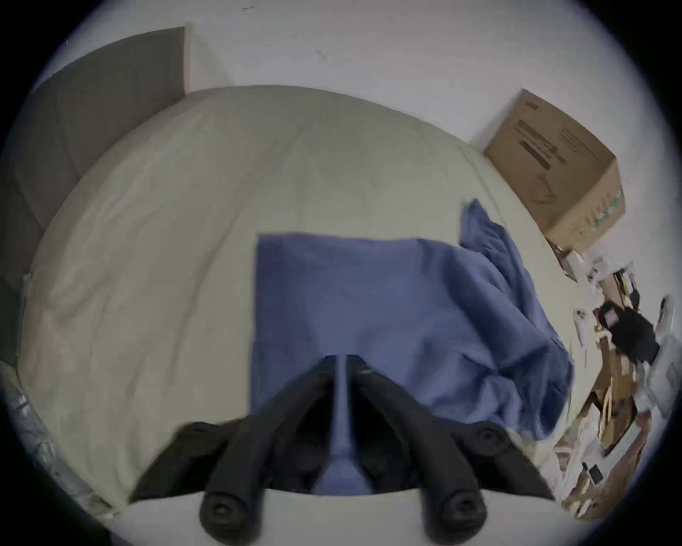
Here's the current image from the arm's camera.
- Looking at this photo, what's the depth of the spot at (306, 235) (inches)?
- Roughly 7.2 in.
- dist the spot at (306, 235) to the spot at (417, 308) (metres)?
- Around 0.122 m.
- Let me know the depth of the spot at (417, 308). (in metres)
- It's roughly 0.175 m from the lens.
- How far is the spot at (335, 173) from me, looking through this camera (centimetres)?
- 24.8 cm, roughly.
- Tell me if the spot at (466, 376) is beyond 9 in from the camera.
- No
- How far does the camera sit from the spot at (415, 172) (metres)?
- It's about 0.320 m away.
